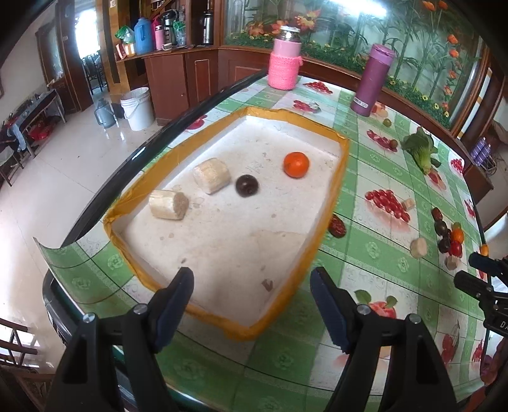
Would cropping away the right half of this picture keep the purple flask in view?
no
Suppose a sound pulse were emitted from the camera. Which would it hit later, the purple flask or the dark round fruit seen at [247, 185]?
the purple flask
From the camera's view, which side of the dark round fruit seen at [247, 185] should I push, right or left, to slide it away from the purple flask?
right
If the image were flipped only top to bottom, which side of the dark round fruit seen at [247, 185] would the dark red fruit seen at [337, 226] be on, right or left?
right
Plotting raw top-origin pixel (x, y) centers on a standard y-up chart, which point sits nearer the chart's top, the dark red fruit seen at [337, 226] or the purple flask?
the dark red fruit
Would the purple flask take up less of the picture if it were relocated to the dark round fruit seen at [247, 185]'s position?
no
